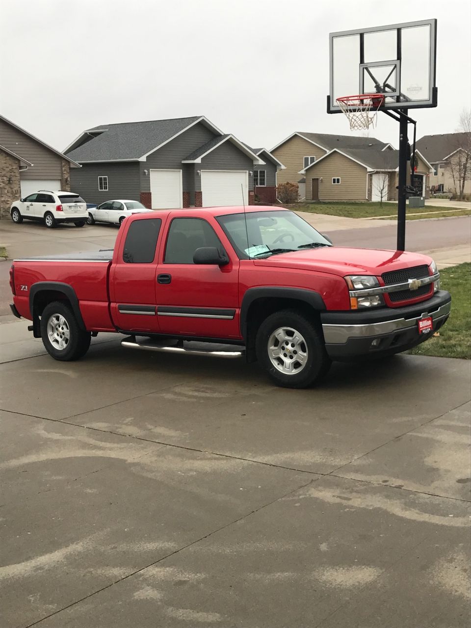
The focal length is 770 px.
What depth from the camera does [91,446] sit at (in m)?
6.25

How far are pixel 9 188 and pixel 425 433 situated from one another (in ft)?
129

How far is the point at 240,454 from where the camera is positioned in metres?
5.97

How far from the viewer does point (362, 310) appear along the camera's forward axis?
7328 millimetres

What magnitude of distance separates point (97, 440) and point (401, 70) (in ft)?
38.2

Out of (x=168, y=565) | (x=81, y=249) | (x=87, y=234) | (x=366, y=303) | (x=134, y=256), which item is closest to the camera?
(x=168, y=565)

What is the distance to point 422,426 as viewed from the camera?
6527 millimetres

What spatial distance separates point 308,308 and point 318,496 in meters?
2.83

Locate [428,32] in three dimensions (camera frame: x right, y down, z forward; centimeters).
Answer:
(374, -545, 1489)

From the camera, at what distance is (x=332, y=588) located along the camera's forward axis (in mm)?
3900

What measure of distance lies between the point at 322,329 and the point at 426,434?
157 cm

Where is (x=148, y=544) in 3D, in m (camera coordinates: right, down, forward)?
(-0.50, 1.33, 4.45)

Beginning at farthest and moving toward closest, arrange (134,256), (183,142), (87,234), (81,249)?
(183,142) → (87,234) → (81,249) → (134,256)

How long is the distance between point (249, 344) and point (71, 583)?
4.28 meters

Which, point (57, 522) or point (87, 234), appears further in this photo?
point (87, 234)

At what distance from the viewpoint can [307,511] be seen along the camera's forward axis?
487 centimetres

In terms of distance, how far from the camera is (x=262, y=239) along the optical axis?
835cm

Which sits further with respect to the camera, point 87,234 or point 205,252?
point 87,234

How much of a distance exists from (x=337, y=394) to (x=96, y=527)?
3457 mm

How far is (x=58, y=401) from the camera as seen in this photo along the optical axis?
25.5 ft

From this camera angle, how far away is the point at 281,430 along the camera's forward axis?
6516 mm

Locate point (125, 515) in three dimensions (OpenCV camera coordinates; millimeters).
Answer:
(-693, 1276, 4855)

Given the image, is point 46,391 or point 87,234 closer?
point 46,391
